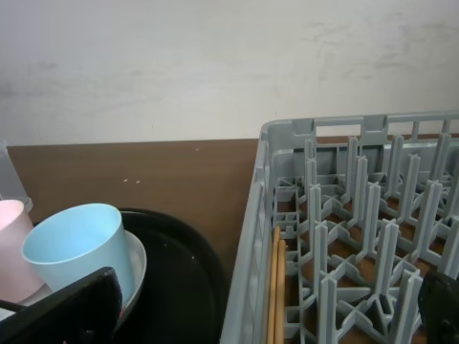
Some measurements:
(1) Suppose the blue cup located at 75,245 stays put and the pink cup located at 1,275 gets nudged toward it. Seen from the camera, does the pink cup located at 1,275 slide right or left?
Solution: Right
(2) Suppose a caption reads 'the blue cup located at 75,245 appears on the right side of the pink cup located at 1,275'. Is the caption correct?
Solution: Yes
